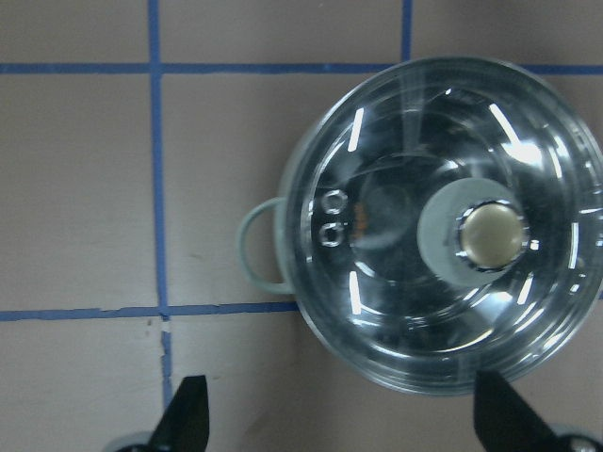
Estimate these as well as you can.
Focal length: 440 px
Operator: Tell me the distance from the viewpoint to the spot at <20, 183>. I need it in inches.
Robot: 16.6 inches
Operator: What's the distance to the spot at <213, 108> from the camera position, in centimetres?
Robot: 42.5 centimetres
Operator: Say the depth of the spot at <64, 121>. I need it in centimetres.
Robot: 41.8 centimetres
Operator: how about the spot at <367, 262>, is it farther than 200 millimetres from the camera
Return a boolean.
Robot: true
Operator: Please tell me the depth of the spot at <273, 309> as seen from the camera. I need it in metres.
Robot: 0.448 metres
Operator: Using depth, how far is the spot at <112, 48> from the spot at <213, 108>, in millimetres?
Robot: 109 millimetres
